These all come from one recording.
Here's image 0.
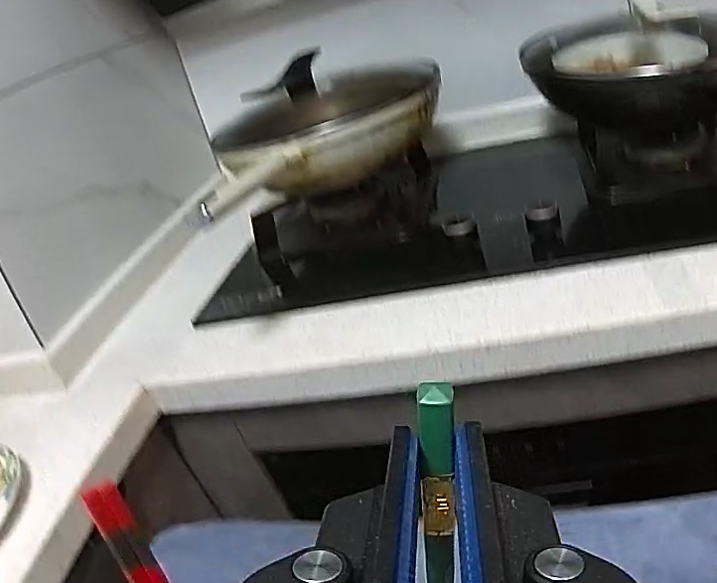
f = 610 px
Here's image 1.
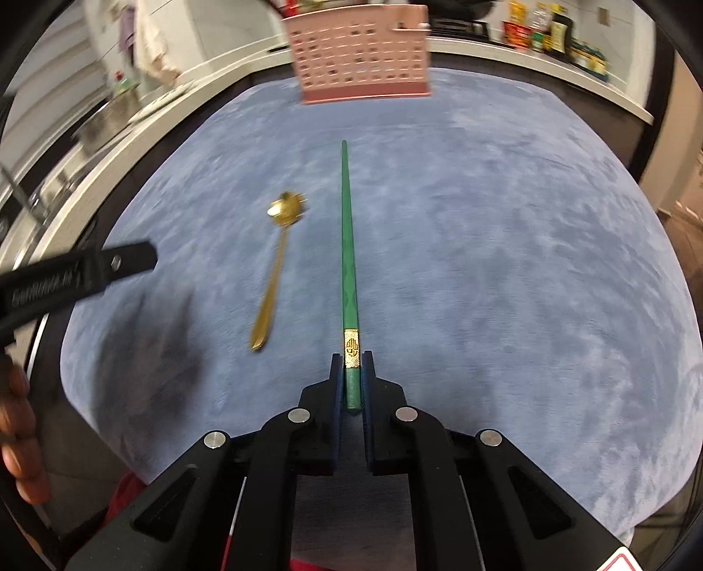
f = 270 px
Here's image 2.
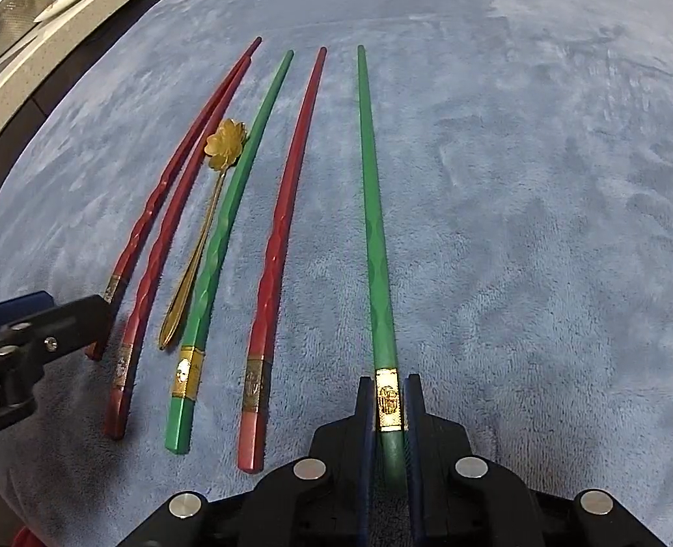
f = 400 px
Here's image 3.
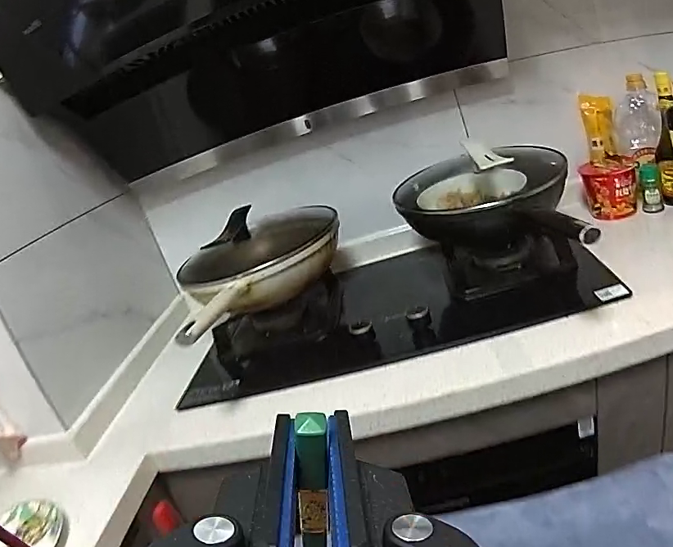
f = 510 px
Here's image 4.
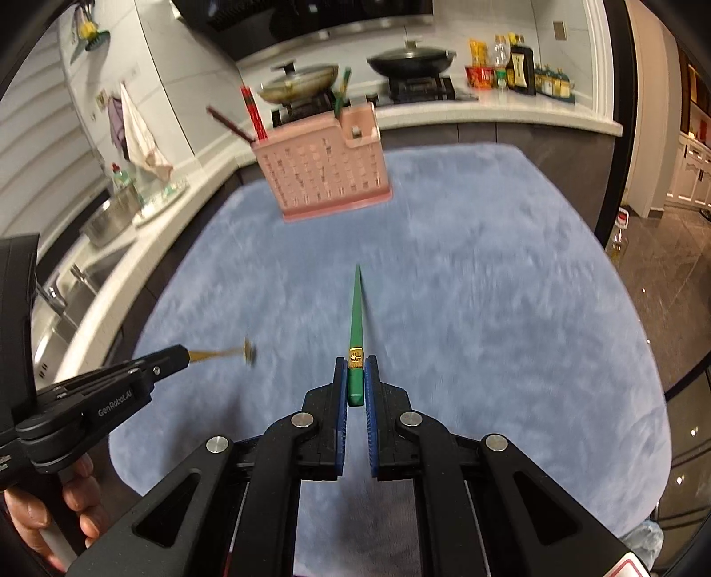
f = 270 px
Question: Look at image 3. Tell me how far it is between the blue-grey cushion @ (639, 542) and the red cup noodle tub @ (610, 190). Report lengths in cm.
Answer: ~74.0 cm.

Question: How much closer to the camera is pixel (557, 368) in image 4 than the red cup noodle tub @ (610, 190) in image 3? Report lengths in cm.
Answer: 73.1 cm.

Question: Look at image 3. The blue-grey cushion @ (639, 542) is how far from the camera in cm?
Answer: ~37.6 cm.

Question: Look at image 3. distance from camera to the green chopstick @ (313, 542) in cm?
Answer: ~11.1 cm.

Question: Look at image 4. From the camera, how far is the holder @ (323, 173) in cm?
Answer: ~37.4 cm.

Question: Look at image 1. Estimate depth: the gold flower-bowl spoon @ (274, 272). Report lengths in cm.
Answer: ~16.9 cm.

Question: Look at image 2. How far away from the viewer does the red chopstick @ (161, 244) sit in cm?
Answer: ~17.6 cm.

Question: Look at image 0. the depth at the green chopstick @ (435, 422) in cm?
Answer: ~11.7 cm.

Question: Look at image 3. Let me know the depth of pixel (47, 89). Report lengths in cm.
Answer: ~77.0 cm.

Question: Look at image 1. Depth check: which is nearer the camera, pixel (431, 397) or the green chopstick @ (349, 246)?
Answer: Pixel (431, 397).

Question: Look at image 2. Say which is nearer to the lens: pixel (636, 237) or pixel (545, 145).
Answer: Pixel (636, 237).

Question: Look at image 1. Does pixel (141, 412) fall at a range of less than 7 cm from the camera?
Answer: Nope.

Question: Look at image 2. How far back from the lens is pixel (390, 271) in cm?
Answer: ~14.6 cm.

